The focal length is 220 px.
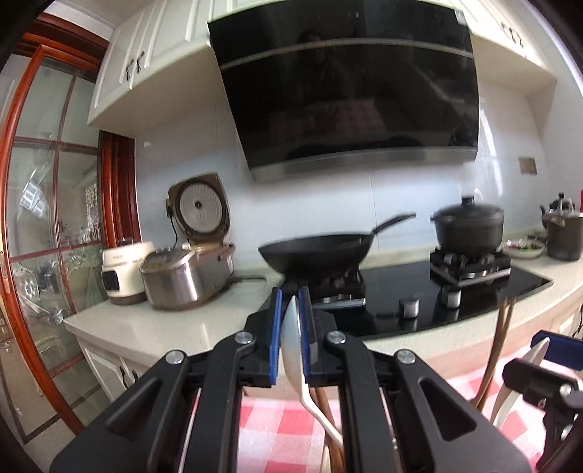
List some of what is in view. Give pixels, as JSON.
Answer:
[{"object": "white spoon", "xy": [292, 328]}]

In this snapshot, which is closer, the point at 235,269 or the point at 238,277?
the point at 238,277

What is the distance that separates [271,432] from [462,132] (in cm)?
102.9

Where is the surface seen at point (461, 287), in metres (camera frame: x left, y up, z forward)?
(-0.432, -0.123, 0.440)

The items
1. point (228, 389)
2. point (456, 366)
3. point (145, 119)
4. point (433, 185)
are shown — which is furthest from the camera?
point (145, 119)

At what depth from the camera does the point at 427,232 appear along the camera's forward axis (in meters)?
0.800

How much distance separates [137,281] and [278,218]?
0.615 metres

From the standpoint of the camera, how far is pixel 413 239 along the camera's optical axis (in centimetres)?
81.6

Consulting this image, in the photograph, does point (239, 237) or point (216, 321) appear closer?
point (216, 321)

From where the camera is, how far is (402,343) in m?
0.318

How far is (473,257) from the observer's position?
0.449m

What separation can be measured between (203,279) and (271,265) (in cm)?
23.8

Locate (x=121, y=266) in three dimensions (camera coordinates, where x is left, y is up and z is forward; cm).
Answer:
(62.0, -9.9, 65.2)

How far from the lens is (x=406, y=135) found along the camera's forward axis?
2.095 ft

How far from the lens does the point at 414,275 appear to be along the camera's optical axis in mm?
611

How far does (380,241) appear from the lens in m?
0.842

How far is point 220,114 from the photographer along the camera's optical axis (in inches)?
34.59

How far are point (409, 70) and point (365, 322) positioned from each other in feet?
2.468
